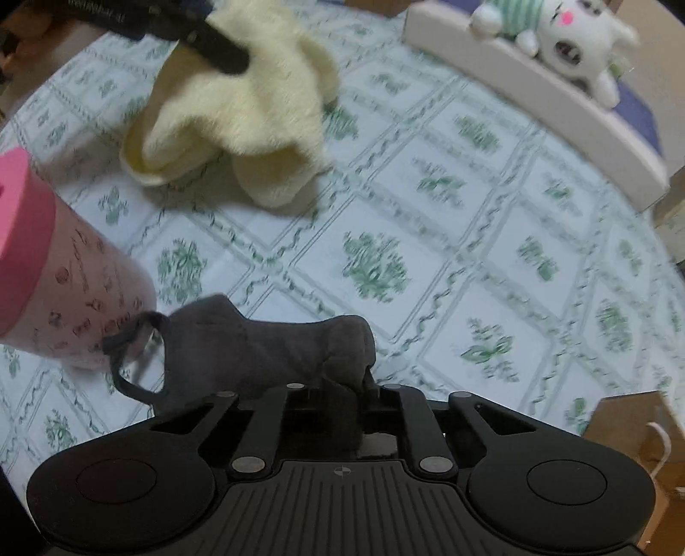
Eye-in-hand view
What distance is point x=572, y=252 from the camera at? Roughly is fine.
Approx. 22 centimetres.
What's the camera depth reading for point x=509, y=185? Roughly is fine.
Approx. 23 centimetres.
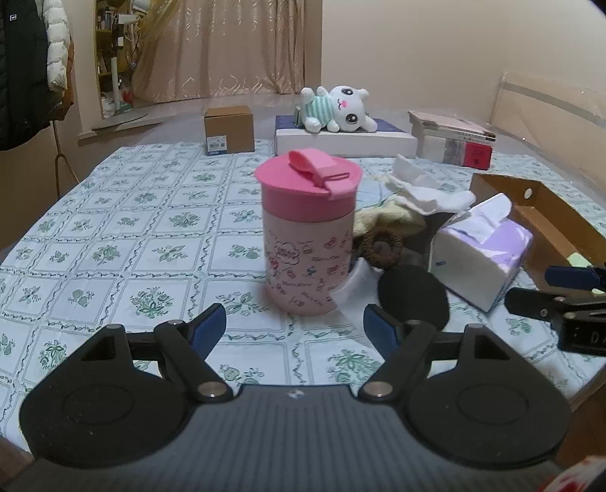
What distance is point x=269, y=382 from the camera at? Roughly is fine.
Approx. 21 centimetres.
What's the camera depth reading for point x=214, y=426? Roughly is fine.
Approx. 5 centimetres.
